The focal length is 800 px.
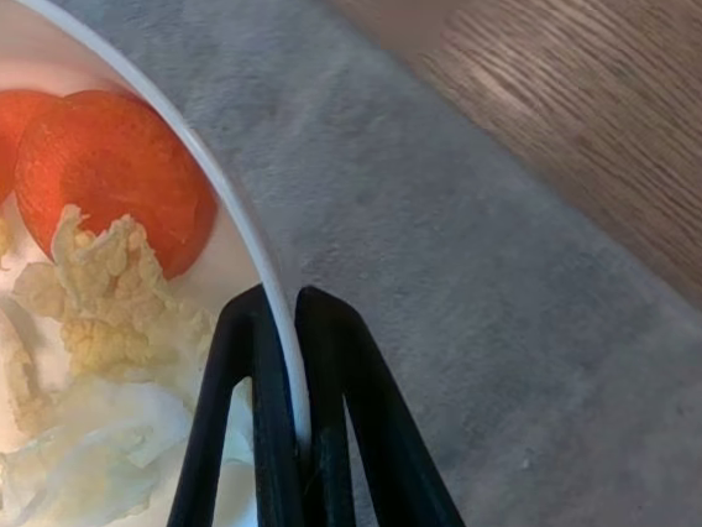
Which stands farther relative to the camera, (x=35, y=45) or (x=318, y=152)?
(x=318, y=152)

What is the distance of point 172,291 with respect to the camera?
0.132 meters

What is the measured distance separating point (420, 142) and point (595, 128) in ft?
0.490

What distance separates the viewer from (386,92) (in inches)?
28.41

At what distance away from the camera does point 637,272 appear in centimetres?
74.8

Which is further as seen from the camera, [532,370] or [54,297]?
[532,370]

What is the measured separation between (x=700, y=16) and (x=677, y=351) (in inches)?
11.22

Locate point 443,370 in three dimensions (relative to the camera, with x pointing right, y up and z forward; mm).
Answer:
(82, -99, 746)

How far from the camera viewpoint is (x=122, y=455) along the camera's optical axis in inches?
5.19

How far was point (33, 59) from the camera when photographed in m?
0.127

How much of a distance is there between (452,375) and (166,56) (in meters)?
0.389

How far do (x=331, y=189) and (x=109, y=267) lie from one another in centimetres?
60.1

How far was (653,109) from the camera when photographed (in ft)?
2.427

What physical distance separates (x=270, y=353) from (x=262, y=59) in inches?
25.47

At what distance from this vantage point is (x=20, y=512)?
0.437 ft

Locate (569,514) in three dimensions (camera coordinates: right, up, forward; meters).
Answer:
(0.201, -0.235, 0.761)

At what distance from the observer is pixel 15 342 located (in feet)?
0.441

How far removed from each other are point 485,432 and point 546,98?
11.86 inches

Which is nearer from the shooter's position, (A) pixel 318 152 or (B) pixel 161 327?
(B) pixel 161 327

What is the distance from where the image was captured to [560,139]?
0.738 meters

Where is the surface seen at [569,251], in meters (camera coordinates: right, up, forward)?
(0.189, 0.008, 0.744)
